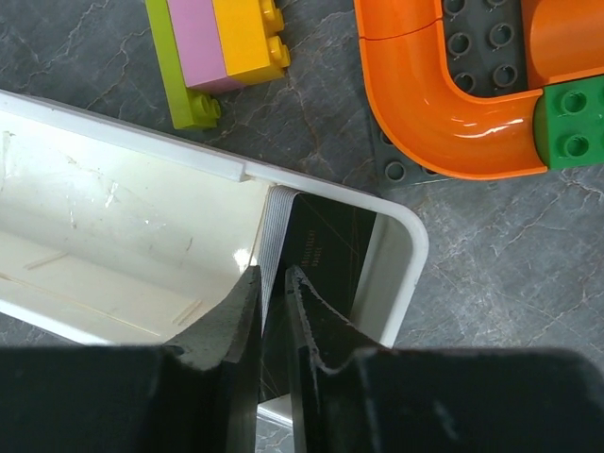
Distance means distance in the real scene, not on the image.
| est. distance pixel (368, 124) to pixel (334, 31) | 45 mm |
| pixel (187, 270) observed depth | 223 mm |
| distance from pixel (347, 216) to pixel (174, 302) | 111 mm |
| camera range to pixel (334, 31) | 191 mm |
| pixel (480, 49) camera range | 173 mm |
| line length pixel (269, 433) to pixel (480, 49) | 227 mm |
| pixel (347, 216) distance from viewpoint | 163 mm |
